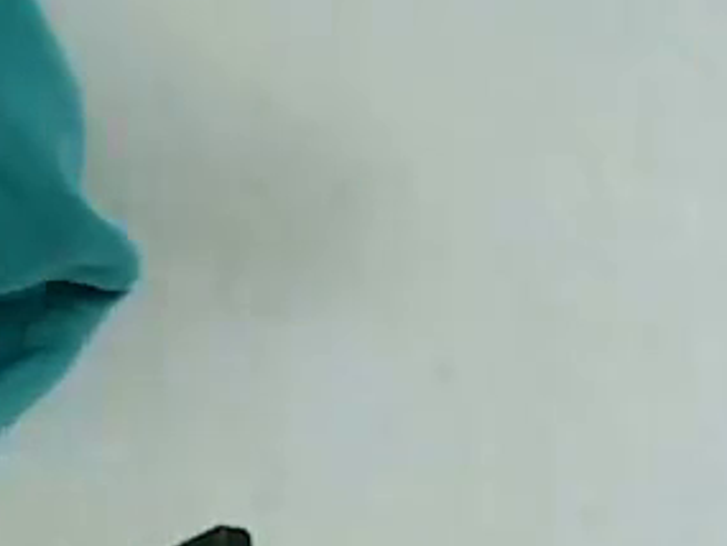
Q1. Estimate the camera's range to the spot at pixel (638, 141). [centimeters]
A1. About 21.3 cm from the camera.

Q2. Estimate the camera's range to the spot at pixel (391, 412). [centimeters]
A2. 20.7 cm from the camera.

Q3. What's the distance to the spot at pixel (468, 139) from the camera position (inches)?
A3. Roughly 8.3 in from the viewpoint.

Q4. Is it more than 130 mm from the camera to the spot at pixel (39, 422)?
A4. Yes

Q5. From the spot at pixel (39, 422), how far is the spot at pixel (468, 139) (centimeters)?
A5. Straight line: 9.2 cm.

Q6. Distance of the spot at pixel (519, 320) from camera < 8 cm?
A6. No

